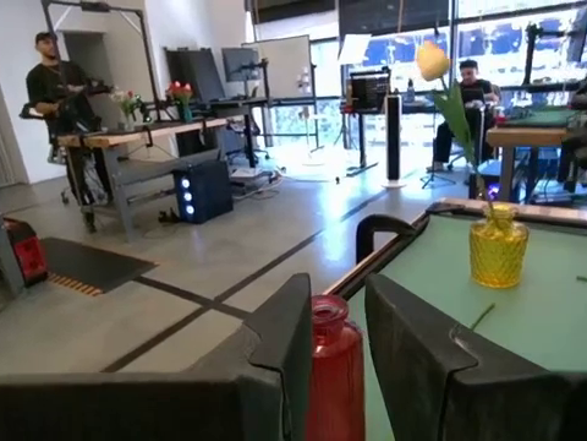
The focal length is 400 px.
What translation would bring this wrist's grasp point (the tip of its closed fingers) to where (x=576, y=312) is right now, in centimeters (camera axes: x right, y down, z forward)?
(31.4, 8.6, 33.5)

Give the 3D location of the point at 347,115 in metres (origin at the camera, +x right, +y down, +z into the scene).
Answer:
(0.616, -1.177, 4.461)

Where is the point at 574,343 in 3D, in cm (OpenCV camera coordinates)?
(28.8, 12.6, 39.5)

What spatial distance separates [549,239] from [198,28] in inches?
205.92

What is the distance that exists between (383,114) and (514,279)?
12.711 feet

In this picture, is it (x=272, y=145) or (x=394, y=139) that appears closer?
(x=394, y=139)

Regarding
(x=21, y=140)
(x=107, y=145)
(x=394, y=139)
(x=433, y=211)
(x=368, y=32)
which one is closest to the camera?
(x=433, y=211)

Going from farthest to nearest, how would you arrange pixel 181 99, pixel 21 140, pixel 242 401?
pixel 21 140, pixel 181 99, pixel 242 401

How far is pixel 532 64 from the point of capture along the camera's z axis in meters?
3.132

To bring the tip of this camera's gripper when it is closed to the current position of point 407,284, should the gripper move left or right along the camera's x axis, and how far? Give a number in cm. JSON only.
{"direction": "right", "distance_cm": 14.5}

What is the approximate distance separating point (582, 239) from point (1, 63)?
246.15 inches

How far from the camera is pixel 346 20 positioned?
4.709m

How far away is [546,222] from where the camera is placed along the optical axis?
683 millimetres

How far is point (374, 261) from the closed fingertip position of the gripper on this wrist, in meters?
0.494

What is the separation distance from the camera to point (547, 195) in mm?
2859

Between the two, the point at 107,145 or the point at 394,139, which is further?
the point at 394,139

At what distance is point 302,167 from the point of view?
4977 mm

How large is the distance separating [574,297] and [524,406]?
544mm

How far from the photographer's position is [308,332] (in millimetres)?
85

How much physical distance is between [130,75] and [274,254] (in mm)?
3210

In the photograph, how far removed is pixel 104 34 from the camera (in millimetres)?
4629

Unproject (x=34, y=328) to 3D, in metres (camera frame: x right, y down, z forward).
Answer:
(-1.349, 0.566, 2.069)

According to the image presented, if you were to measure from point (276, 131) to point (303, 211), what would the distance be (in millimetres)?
2047

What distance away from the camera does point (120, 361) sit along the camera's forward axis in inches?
69.35

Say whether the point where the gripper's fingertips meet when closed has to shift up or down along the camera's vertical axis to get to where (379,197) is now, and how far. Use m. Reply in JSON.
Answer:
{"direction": "up", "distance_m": 0.235}

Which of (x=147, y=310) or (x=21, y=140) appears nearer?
(x=147, y=310)

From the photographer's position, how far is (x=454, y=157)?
14.205 feet
